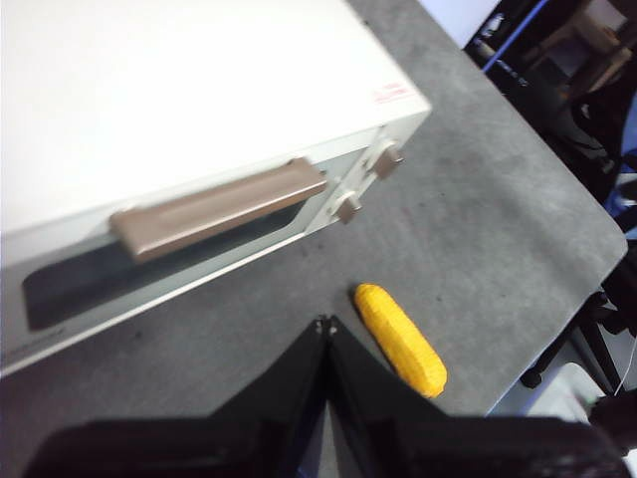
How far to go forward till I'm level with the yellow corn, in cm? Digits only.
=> 27.6
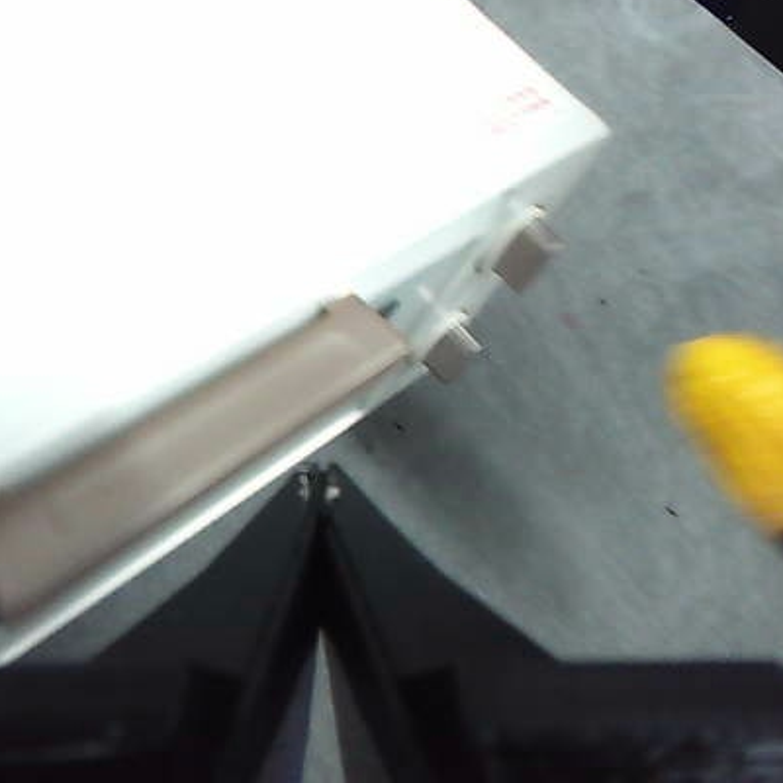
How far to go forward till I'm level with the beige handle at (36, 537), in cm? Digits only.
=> 6.6
